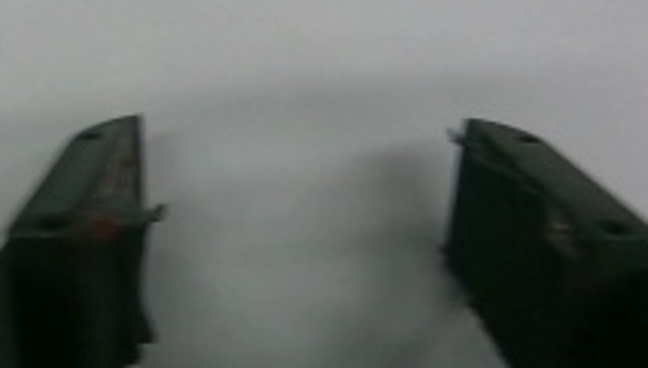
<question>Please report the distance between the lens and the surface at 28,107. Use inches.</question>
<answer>4.4in</answer>
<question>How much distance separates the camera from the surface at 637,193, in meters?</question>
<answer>0.122m</answer>
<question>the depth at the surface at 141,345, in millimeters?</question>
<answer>97mm</answer>
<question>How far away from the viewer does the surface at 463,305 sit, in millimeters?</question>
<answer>100mm</answer>
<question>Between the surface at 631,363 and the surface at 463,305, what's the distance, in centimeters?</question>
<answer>2.7cm</answer>
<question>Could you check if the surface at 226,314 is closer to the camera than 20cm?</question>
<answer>yes</answer>
